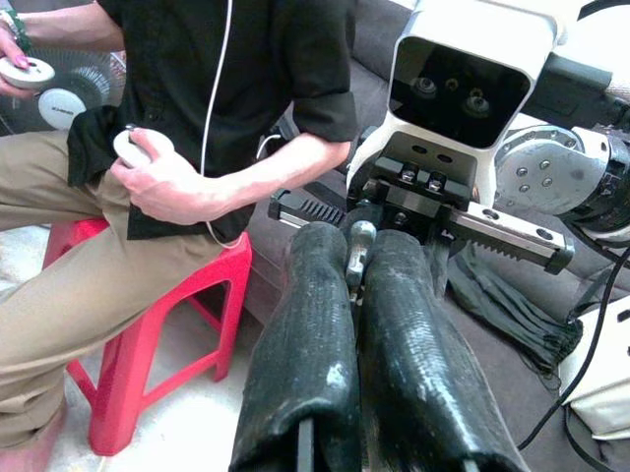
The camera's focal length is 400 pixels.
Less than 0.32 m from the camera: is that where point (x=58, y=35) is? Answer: No
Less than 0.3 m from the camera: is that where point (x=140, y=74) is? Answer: No
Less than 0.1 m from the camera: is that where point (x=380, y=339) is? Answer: Yes
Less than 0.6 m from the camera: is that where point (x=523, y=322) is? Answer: No
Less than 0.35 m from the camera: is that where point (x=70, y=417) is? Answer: No
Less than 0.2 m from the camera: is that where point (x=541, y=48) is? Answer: Yes
